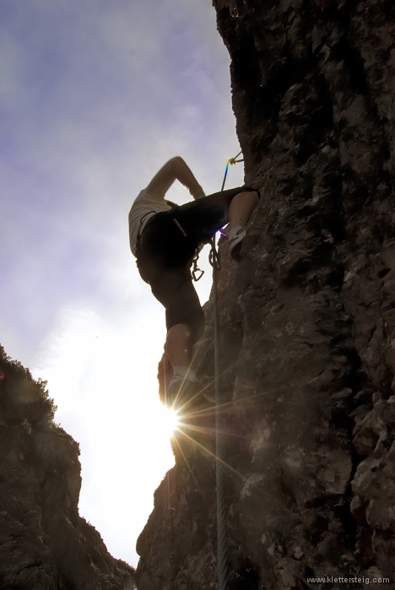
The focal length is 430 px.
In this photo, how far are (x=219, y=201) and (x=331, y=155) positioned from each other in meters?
0.86

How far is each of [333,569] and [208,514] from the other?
62.0 inches

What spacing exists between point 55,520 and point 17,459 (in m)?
2.42

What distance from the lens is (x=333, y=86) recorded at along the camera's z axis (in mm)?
2766

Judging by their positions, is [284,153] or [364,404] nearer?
[364,404]

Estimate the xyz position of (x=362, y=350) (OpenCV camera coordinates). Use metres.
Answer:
(0.82, 0.27, 2.11)

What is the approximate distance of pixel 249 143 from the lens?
4.26 meters

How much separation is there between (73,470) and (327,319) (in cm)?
1740

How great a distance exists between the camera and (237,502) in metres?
2.41

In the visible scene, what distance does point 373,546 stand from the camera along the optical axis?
61.4 inches

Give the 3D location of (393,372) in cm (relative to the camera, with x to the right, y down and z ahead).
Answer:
(80, 32, 174)

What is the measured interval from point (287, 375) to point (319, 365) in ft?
0.64

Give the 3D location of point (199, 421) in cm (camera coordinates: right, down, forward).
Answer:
(2, 98, 329)

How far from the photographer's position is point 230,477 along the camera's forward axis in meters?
2.55

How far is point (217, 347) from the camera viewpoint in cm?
271

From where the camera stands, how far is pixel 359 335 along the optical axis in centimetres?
218

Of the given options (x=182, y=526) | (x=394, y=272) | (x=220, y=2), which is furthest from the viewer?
(x=220, y=2)

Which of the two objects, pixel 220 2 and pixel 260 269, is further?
pixel 220 2

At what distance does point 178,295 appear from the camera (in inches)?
128

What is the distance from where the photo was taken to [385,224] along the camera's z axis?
2076 millimetres

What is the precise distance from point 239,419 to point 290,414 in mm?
464

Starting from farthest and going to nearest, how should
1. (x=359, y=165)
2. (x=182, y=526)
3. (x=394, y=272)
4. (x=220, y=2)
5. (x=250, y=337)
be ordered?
(x=220, y=2) > (x=182, y=526) > (x=250, y=337) > (x=359, y=165) > (x=394, y=272)

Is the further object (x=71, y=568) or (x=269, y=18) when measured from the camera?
(x=71, y=568)
